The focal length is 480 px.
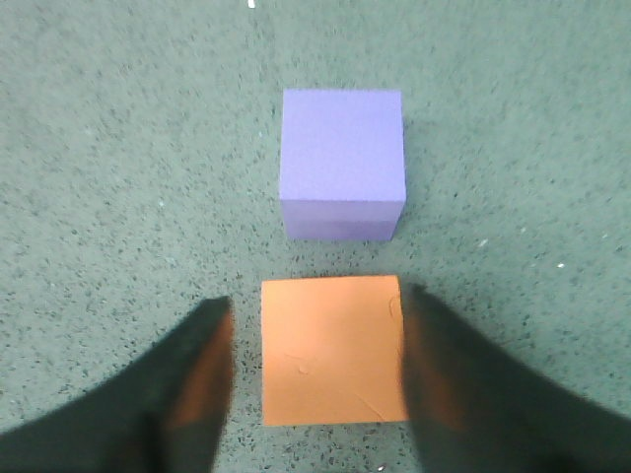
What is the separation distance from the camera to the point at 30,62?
33.9 centimetres

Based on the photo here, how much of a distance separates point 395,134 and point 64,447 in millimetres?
205

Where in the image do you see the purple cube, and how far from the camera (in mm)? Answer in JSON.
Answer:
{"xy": [342, 163], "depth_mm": 237}

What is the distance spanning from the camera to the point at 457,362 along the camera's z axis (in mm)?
90

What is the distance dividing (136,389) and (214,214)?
0.22 m

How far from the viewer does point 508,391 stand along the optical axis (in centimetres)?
7.7

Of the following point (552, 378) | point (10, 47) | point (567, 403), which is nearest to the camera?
point (567, 403)

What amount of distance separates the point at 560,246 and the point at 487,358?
8.84 inches

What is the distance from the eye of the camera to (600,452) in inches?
2.42

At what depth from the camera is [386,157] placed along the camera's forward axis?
23.8 centimetres

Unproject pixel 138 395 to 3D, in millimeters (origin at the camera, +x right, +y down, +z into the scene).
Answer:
(-27, 28, 75)

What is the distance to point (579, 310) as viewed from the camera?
269mm

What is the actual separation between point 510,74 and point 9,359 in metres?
0.35

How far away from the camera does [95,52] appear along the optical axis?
34.1 centimetres

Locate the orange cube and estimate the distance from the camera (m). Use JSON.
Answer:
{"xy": [334, 349], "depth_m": 0.209}

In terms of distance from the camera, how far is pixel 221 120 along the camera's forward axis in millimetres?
319

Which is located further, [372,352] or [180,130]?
[180,130]

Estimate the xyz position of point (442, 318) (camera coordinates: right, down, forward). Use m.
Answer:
(0.027, 0.022, 0.103)

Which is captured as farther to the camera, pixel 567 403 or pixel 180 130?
pixel 180 130
